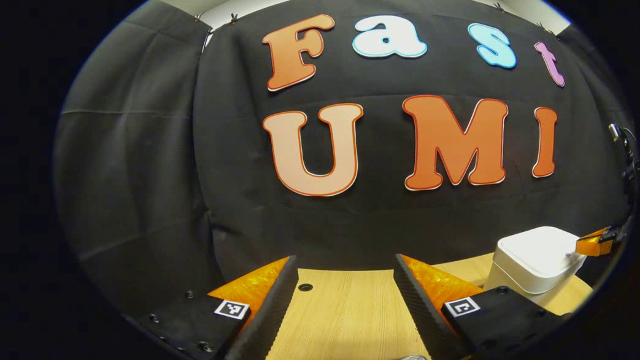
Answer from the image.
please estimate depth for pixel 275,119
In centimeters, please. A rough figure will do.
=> 54
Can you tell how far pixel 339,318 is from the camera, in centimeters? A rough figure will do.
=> 39
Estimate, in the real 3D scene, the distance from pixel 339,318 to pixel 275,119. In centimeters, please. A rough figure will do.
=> 65
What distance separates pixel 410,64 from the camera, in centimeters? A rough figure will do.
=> 41
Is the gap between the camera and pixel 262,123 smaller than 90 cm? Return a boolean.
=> True
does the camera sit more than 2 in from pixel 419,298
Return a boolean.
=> True
